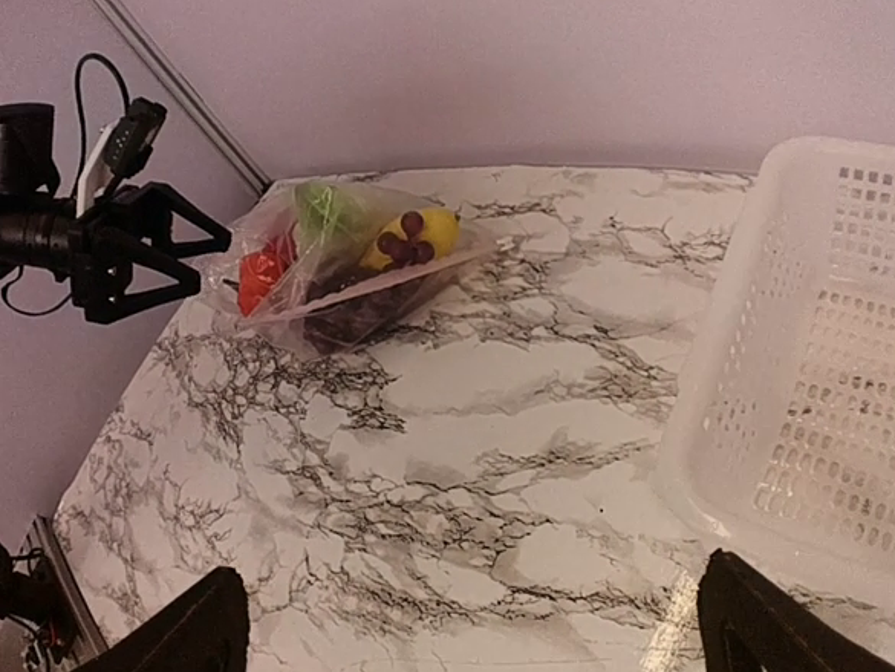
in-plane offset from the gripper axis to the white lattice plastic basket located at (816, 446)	21.9 centimeters to the right, 9.5 centimeters down
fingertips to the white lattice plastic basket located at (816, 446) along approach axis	15.3 centimeters
